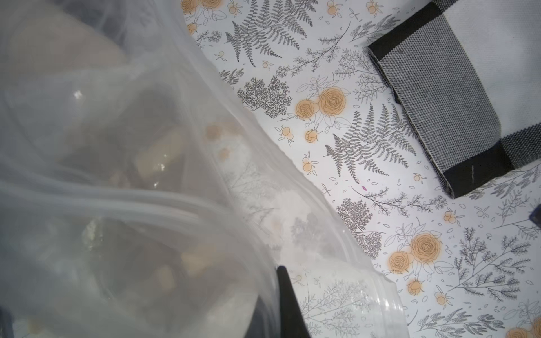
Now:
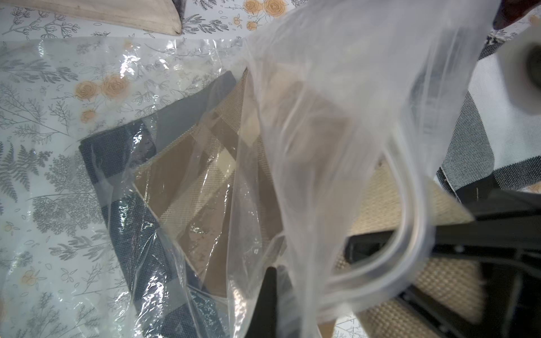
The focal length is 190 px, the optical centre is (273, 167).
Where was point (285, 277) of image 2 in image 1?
moved
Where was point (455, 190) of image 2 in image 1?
[443, 172]
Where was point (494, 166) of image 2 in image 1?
[502, 133]
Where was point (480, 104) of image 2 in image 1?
[475, 54]
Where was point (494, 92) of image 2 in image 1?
[496, 33]
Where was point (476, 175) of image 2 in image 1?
[473, 150]
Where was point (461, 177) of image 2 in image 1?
[451, 154]
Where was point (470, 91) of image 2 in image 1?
[461, 39]
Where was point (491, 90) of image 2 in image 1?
[492, 30]
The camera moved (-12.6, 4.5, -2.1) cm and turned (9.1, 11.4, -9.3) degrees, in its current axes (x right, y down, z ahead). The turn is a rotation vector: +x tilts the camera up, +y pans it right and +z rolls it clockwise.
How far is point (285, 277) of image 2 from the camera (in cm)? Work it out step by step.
Match in image 1: it moved, so can't triangulate
Depth: about 8.5 cm
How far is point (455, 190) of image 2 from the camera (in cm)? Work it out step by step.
Match in image 1: (443, 172)
Lens distortion: small
Without the rotation = (443, 172) rotated by (-9.1, -11.4, 9.3) degrees = (383, 221)
Shift in x = 383 - 455 = -72 px
Pixels from centre = 383 - 273 = 110 px
Depth = (focal length * move right - pixels from centre * move ahead) / shift = (190 * (-12.6) - 110 * (-2.1)) / (-72) = (-2394 - (-231)) / (-72) = -2163 / (-72) = 30.0 cm
